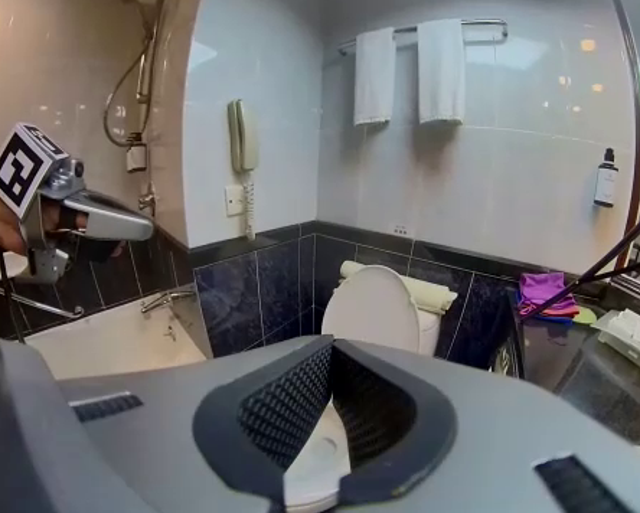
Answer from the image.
Operator: How much distance separates the camera from the point at column 368, row 221 in cm? Number only.
Robot: 83.7
Operator: Work out how far the point at column 392, row 304 is from the camera's viewpoint. [cm] Number only.
Robot: 64.6
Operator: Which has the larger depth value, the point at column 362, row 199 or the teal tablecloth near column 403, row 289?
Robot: Not in view
